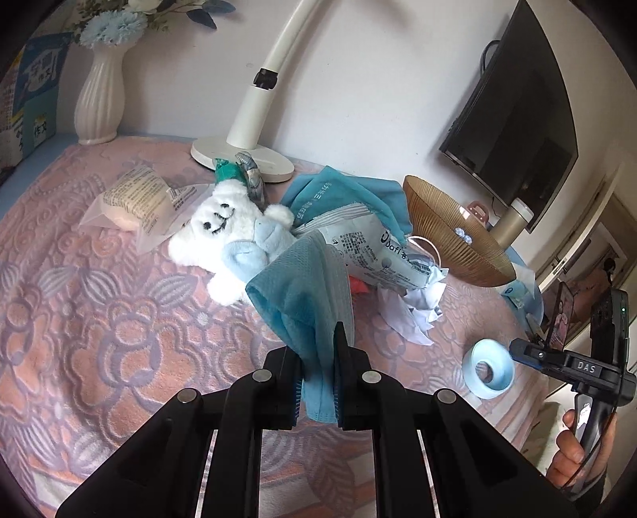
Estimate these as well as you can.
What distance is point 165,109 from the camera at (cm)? 29.5
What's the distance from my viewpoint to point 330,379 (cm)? 8.9
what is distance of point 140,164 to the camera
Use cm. 21.1
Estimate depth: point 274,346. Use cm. 15.4
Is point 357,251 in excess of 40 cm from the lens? nope
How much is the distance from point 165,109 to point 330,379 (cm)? 45.5
